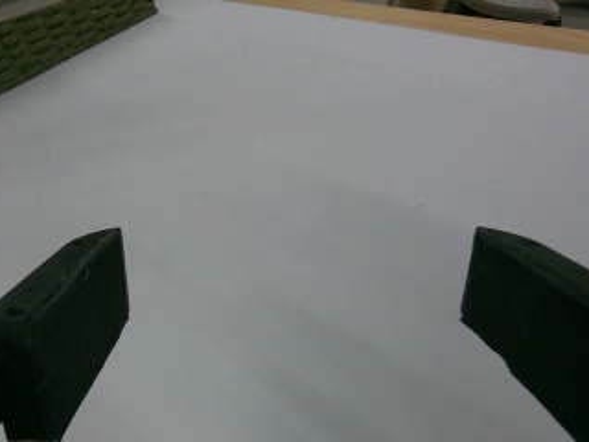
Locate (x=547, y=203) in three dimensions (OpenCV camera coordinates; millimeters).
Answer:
(139, -10, 233)

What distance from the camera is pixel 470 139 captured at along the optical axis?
27.6 centimetres

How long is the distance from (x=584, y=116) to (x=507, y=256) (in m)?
0.261

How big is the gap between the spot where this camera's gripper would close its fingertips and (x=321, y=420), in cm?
8.9

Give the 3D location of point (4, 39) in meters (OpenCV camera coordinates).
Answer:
(-0.282, -0.177, 0.363)

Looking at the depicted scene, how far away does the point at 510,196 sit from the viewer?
9.37 inches

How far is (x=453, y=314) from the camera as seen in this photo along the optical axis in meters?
0.190

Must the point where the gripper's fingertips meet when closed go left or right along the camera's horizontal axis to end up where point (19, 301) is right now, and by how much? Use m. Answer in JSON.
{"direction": "left", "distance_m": 0.045}

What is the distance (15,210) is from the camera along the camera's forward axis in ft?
0.847

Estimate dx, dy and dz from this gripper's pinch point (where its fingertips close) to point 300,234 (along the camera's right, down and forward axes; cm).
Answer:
(0.4, 0.1, 11.5)

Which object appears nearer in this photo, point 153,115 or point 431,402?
point 431,402

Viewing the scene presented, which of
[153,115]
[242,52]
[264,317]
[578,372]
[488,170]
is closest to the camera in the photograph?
[578,372]

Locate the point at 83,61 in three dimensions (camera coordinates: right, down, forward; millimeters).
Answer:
(-231, -175, 417)

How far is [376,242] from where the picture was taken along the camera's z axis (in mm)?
222

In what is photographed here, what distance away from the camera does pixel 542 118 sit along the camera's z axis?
28.5 cm

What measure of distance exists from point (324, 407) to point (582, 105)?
0.891 feet

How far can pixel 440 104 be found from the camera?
306 mm

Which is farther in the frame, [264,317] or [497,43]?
[497,43]

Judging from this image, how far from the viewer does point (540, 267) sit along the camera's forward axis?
77mm

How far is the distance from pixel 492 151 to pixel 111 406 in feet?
0.851

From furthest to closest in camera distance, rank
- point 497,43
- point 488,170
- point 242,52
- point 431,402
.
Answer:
point 242,52, point 497,43, point 488,170, point 431,402

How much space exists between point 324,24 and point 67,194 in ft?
1.015

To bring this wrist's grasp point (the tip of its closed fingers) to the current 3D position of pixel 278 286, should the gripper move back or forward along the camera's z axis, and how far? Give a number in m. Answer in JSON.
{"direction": "forward", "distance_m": 0.093}

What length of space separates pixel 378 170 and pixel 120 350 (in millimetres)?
182

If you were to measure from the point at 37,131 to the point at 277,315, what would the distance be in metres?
0.279

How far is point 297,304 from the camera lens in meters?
0.198

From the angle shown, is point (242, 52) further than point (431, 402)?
Yes
